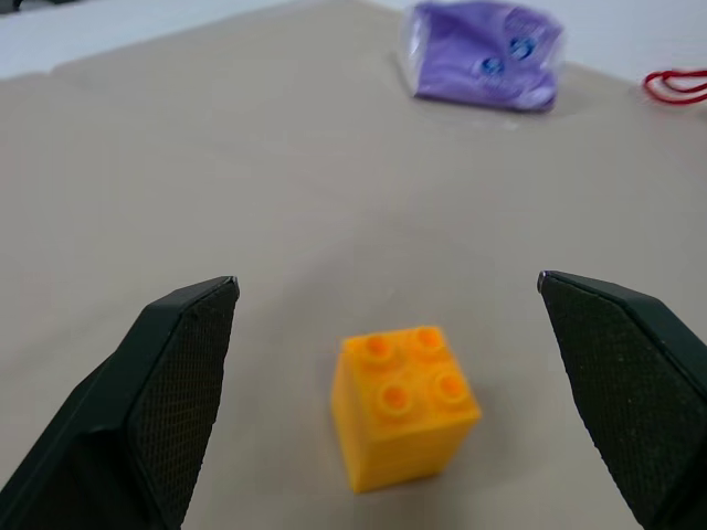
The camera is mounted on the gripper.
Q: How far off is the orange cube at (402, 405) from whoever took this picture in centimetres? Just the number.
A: 11.9
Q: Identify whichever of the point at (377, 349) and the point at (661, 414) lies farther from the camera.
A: point at (377, 349)
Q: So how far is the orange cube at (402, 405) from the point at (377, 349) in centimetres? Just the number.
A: 1.9
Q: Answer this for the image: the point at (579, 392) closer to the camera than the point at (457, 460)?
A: yes
